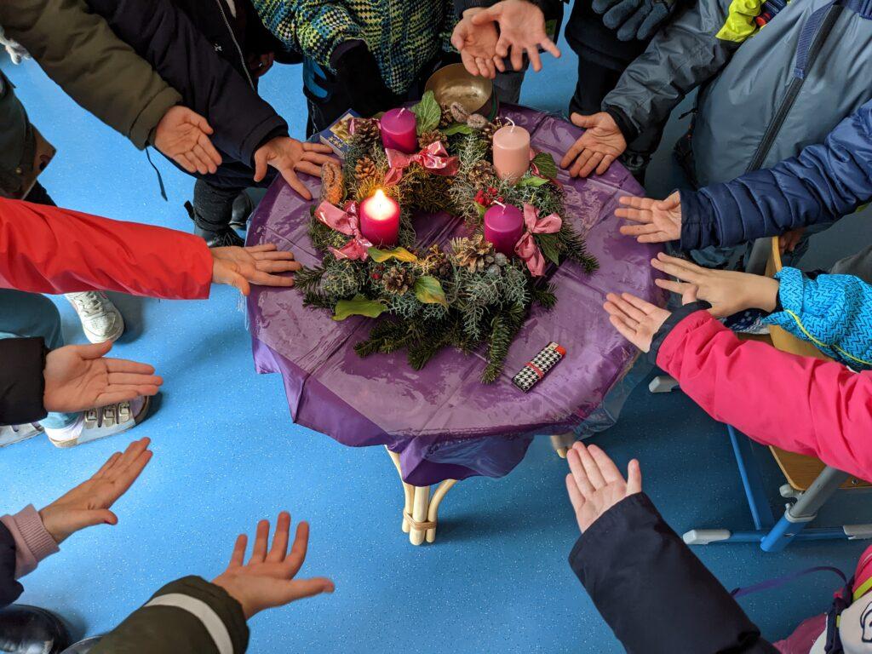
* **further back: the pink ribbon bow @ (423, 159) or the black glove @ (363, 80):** black glove
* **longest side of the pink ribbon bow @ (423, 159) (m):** 0.10
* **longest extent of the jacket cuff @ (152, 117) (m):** 0.10
